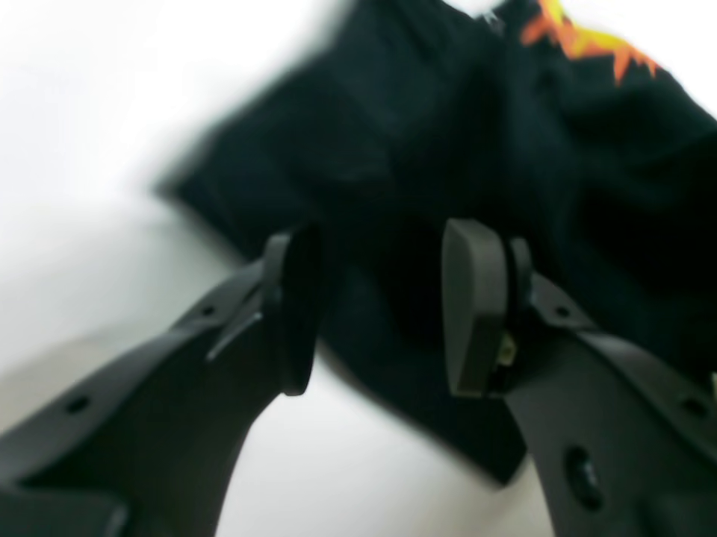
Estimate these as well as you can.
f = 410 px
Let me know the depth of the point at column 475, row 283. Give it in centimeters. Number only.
8.3
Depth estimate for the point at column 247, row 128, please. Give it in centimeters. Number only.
16.8
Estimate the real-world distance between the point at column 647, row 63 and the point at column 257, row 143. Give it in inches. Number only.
10.6
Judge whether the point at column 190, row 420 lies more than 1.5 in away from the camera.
Yes.
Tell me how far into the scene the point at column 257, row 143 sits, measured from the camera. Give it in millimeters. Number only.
168
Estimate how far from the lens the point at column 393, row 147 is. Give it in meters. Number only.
0.168
